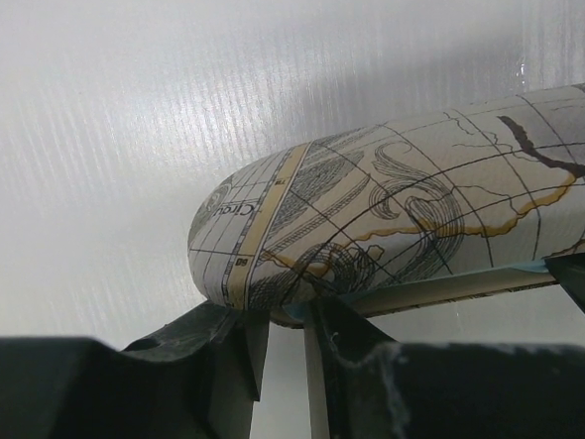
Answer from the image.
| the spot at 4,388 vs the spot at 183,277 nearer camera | The spot at 4,388. |
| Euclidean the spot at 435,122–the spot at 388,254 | 1.6 inches. |
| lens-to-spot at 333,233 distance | 3.4 inches. |
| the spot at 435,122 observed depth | 4.0 inches. |
